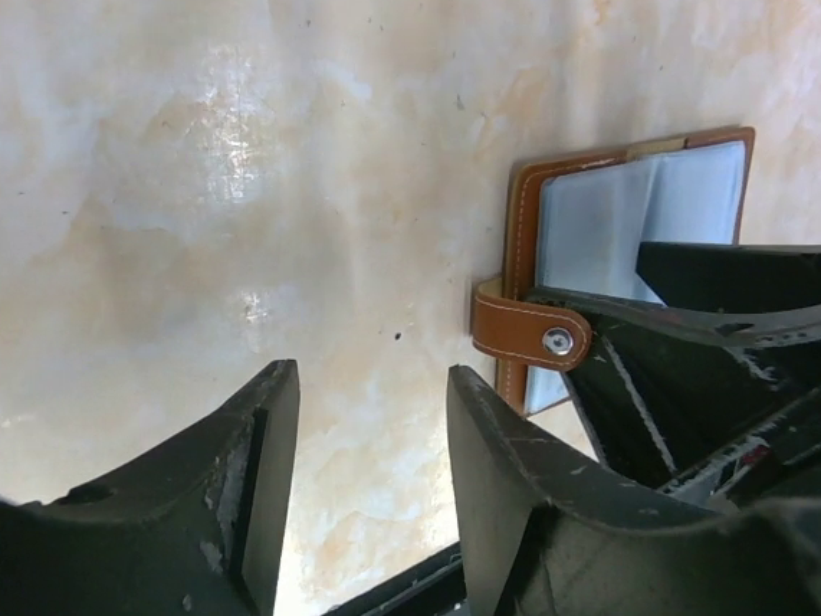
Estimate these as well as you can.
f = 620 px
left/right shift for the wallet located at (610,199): Right 9.2 cm
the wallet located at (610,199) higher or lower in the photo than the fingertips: Higher
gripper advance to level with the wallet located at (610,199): 10.1 cm
